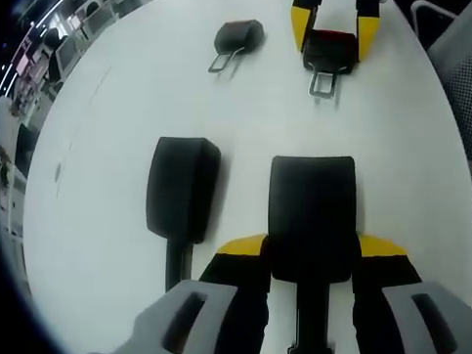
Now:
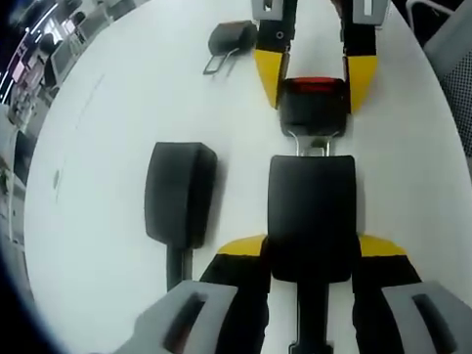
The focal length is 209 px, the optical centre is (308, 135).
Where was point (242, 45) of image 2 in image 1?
[248, 44]
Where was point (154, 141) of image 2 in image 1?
[158, 136]
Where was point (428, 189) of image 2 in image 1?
[429, 190]
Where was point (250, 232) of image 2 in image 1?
[251, 231]
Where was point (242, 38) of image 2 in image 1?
[248, 37]
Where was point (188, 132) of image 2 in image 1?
[191, 129]
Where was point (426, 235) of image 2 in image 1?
[427, 236]
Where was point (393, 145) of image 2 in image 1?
[395, 146]
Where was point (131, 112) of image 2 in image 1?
[135, 109]
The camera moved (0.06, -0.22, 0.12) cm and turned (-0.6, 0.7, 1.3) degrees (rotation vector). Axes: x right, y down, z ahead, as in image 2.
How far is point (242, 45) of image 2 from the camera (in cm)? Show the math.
In image 1: (248, 44)
Lens distortion: too large to triangulate
Depth: about 21.1 cm
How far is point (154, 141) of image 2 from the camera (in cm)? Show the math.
In image 1: (158, 136)
Lens distortion: too large to triangulate
Depth: about 16.5 cm
